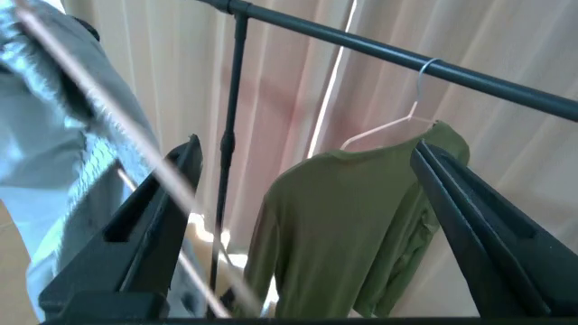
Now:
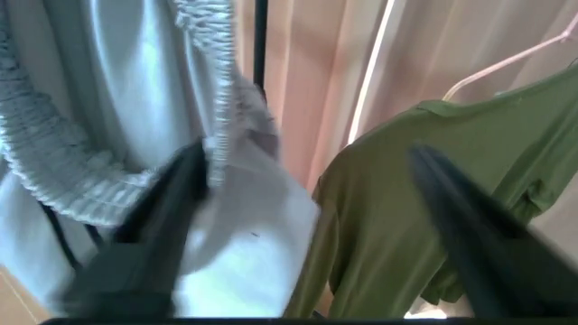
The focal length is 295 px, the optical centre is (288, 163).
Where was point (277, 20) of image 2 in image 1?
[250, 78]
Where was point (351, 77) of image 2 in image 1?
[305, 126]
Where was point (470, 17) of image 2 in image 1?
[385, 93]
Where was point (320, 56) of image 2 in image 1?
[282, 108]
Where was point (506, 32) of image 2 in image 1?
[408, 106]
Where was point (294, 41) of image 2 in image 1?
[263, 95]
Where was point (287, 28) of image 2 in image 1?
[258, 85]
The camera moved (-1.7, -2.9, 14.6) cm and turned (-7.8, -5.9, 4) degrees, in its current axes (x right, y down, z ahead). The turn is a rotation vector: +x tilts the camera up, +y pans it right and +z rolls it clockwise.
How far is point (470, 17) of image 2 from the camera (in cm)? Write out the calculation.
Same point in image 1: (385, 93)
Lens distortion: small
With the camera's turn undone = (385, 93) rotated by (7.8, 5.9, -4) degrees = (418, 37)
Disparity in x = 418 - 470 = -52 px
Pixels from centre = 418 - 288 = 130 px
Depth = (focal length * move right - pixels from centre * move ahead) / disparity = (295 * (-1.7) - 130 * 14.6) / (-52) = (-501.5 - 1898) / (-52) = -2399.5 / (-52) = 46.1 cm
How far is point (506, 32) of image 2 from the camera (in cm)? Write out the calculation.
Same point in image 1: (408, 106)
Lens distortion: small
With the camera's turn undone = (408, 106) rotated by (7.8, 5.9, -4) degrees = (445, 49)
Disparity in x = 445 - 506 = -61 px
Pixels from centre = 445 - 288 = 157 px
Depth = (focal length * move right - pixels from centre * move ahead) / disparity = (295 * (-1.7) - 157 * 14.6) / (-61) = (-501.5 - 2292.2) / (-61) = -2793.7 / (-61) = 45.8 cm
